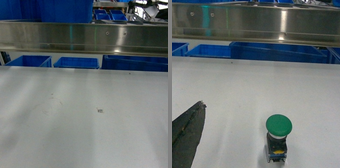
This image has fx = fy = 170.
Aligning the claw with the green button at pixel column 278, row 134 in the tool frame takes 2 cm to the right and 12 cm down.
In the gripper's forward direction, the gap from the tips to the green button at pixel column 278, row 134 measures 8 cm.
